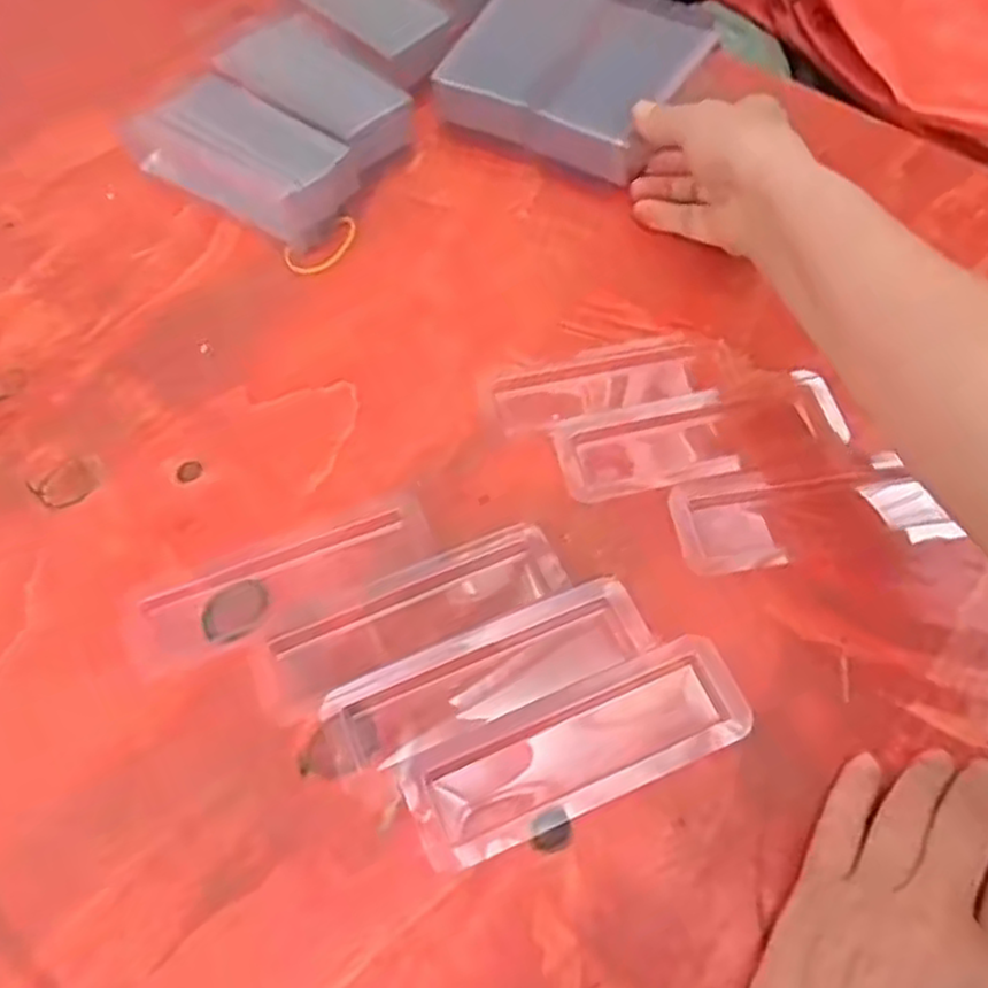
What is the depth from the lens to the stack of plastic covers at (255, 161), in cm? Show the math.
Edges: (137, 115), (336, 215)
Physical span across the view ≈ 13.1 cm
Apparent span = √((336 − 137)² + (215 − 115)²) = 223 px
Focal length ≈ 820 px
Distance = focal length × physical span / apparent span = 820 × 13.1 / 223 = 48.2 cm
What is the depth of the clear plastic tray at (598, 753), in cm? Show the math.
Edges: (417, 824), (735, 681)
Physical span across the view ≈ 14.1 cm
Apparent span = √((735 − 417)² + (824 − 681)²) = 349 px
Distance = focal length × physical span / apparent span = 820 × 14.1 / 349 = 33.1 cm
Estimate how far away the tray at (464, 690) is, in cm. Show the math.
Edges: (319, 747), (637, 607)
Physical span across the view ≈ 14.7 cm
Apparent span = √((637 − 319)² + (747 − 607)²) = 347 px
Distance = focal length × physical span / apparent span = 820 × 14.7 / 347 = 34.7 cm
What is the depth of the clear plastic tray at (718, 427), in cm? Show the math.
Edges: (559, 468), (837, 404)
Physical span across the view ≈ 13.9 cm
Apparent span = √((837 − 559)² + (468 − 404)²) = 285 px
Distance = focal length × physical span / apparent span = 820 × 13.9 / 285 = 40.0 cm
